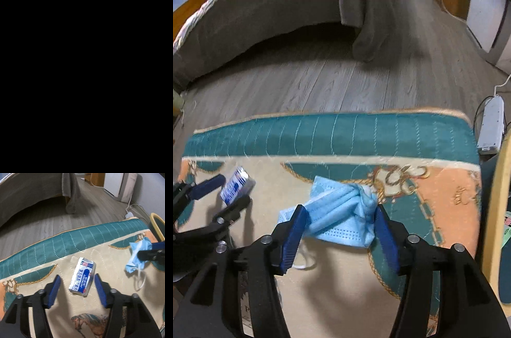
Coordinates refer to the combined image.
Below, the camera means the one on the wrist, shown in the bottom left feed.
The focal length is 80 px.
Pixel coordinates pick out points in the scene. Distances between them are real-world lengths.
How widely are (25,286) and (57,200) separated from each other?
82.2 cm

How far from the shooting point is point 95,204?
600 mm

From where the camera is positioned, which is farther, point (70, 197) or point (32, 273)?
point (70, 197)

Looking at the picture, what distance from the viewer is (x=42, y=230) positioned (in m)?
0.445

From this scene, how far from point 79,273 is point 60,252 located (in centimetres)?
4.8

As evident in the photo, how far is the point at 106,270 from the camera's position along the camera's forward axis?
12.4cm

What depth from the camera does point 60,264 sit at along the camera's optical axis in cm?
12.0

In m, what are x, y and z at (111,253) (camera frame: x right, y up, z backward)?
(0.052, 0.004, -0.134)

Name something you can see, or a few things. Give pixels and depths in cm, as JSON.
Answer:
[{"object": "wrapper", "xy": [83, 276], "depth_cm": 10.9}]

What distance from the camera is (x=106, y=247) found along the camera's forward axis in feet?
0.445

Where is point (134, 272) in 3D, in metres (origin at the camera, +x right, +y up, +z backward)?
(0.101, -0.032, -0.125)

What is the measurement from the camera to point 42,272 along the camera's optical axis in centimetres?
11.3

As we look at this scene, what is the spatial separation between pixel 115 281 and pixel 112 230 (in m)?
0.099

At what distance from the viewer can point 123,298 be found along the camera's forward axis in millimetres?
66

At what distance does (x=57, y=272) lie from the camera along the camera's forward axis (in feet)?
0.383

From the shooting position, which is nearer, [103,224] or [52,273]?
[52,273]

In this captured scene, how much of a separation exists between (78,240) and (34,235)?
0.433 metres

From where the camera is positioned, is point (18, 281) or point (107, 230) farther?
point (107, 230)
